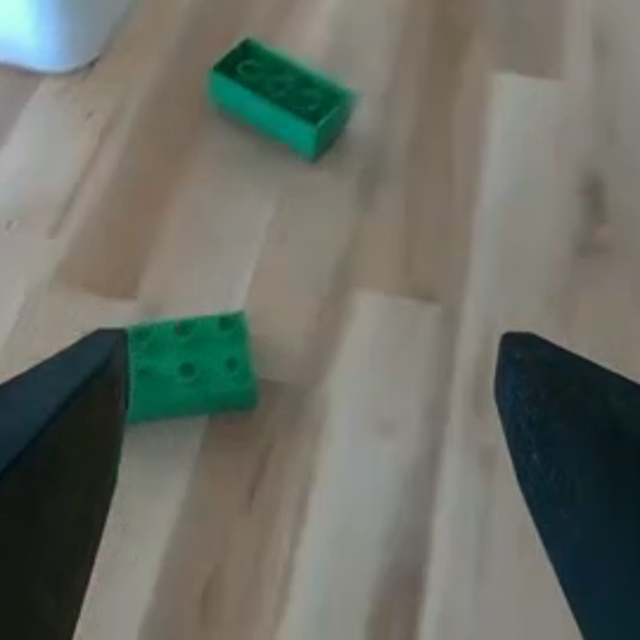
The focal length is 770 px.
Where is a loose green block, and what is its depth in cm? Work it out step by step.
Location: (188, 368)
Edge pixels: (182, 317), (194, 416)
Apparent size = √((194 - 182)² + (416 - 317)²) = 100 px
Real size ≈ 3.7 cm
Distance from the camera = focal length · real size / apparent size = 770 · 3.7 / 100 = 28.5 cm
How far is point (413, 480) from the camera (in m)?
0.275
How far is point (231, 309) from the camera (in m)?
0.314
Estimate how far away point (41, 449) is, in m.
0.072
